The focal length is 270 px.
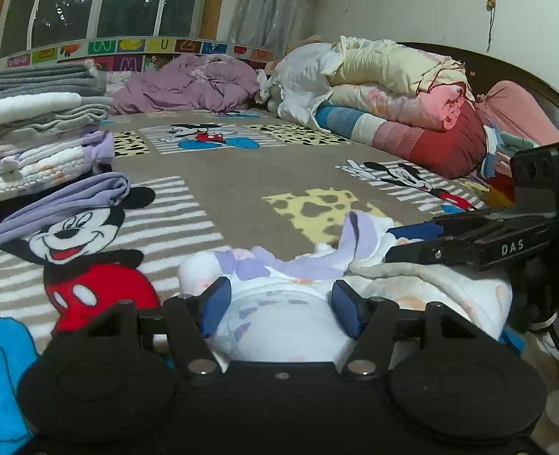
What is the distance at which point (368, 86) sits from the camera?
0.78m

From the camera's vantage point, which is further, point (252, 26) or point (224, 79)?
point (252, 26)

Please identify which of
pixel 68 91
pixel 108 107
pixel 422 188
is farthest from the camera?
pixel 422 188

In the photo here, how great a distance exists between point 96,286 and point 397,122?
0.83 metres

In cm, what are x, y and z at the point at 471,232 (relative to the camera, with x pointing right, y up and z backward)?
(13.9, -0.4, -15.8)

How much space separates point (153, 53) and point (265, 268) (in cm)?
157.8

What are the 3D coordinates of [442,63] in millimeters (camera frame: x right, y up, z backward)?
(549, 553, -662)

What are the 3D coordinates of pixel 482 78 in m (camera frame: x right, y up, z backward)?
(0.907, 0.664, -0.804)

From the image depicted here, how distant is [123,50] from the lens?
1.05 m

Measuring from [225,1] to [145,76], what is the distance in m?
0.73

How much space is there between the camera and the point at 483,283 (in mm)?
137

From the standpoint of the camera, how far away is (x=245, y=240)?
0.824ft

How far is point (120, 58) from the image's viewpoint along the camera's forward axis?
1.07m

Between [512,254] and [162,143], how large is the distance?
0.63m

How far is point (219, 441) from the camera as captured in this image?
3.7cm

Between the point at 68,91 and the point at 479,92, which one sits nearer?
the point at 68,91

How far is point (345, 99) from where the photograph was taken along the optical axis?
2.806 feet

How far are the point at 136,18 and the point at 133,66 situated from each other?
11.96 inches

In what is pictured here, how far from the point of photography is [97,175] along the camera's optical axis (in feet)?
0.90

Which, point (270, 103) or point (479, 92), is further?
point (270, 103)

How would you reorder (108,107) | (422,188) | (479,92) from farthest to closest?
(479,92), (422,188), (108,107)

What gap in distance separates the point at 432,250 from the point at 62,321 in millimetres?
257

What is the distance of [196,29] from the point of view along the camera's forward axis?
1.31 metres
